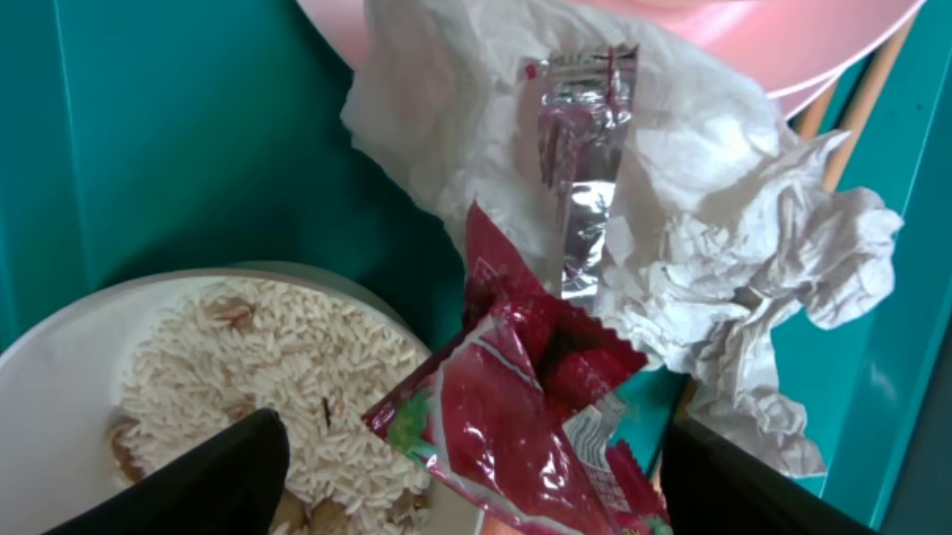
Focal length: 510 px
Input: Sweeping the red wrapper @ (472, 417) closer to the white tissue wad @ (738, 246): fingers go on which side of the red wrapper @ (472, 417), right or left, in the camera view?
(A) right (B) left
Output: B
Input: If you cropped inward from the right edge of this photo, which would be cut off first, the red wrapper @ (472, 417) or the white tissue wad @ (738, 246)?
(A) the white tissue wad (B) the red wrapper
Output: A
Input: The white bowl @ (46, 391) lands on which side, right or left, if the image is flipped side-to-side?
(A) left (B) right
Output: B
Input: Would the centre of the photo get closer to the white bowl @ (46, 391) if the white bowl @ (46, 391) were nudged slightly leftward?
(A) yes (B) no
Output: B
